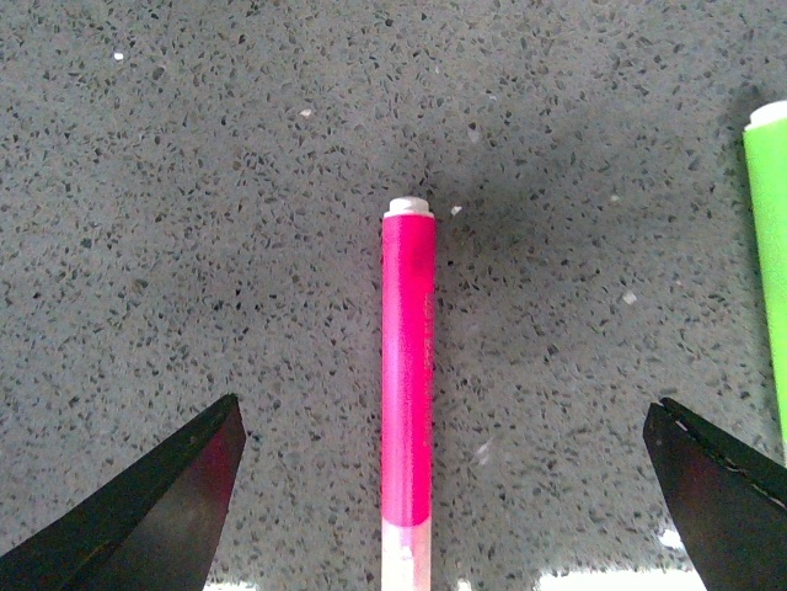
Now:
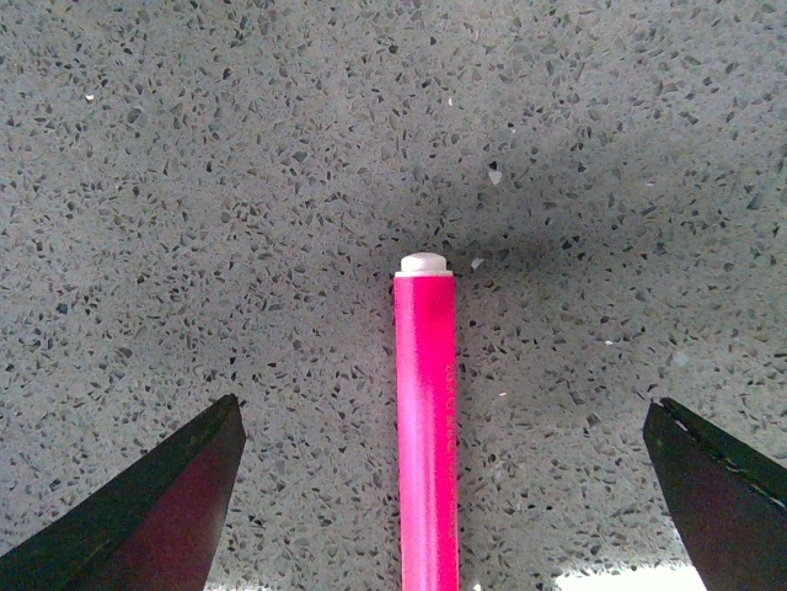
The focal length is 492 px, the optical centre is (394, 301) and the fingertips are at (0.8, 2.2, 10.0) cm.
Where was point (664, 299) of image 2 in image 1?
[616, 245]
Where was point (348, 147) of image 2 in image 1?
[347, 106]
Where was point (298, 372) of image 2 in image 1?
[295, 303]
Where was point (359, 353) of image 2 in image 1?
[350, 287]
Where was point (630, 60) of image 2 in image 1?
[592, 39]
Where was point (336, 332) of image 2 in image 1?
[331, 268]
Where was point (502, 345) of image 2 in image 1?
[475, 282]
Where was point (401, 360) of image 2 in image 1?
[387, 293]
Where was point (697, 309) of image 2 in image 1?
[644, 255]
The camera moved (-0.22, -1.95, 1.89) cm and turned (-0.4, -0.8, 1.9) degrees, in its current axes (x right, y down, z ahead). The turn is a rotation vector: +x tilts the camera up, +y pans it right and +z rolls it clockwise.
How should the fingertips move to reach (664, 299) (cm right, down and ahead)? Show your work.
Same point in image 1: (616, 245)
Lens distortion: small
Corrected for the turn = (616, 245) rotated by (0.4, 0.8, -1.9) degrees = (622, 234)
Parallax in y = 234 − 299 = -65 px
Pixels from centre = 234 − 301 = -67 px
Depth = (focal length × move down − pixels from centre × move ahead) / parallax = (492 × (-1.95) − (-67) × 1.89) / (-65) = (-959.4 − (-126.63)) / (-65) = -832.77 / (-65) = 12.8 cm
Right of the camera = (x − centre x) × depth / focal length = (664 − 394) × 12.8 / 492 = 7.0 cm
Down from the camera = (y − centre y) × depth / focal length = (299 − 301) × 12.8 / 492 = -0.1 cm
From the fingertips = (right, down, depth) − fingertips = (7.0, -0.1, 12.8) − (0.8, 2.2, 10.0) = (6.2, -2.3, 2.8) cm
Between the fingers? no
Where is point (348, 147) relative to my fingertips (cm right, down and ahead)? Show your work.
Same point in image 1: (347, 106)
Lens distortion: small
Corrected for the turn = (347, 106) rotated by (0.4, 0.8, -1.9) degrees = (347, 104)
Parallax in y = 104 − 147 = -43 px
Pixels from centre = 104 − 301 = -197 px
Depth = (focal length × move down − pixels from centre × move ahead) / parallax = (492 × (-1.95) − (-197) × 1.89) / (-43) = (-959.4 − (-372.33)) / (-43) = -587.07 / (-43) = 13.7 cm
Right of the camera = (x − centre x) × depth / focal length = (348 − 394) × 13.7 / 492 = -1.3 cm
Down from the camera = (y − centre y) × depth / focal length = (147 − 301) × 13.7 / 492 = -4.3 cm
From the fingertips = (right, down, depth) − fingertips = (-1.3, -4.3, 13.7) − (0.8, 2.2, 10.0) = (-2.1, -6.5, 3.7) cm
Between the fingers? no
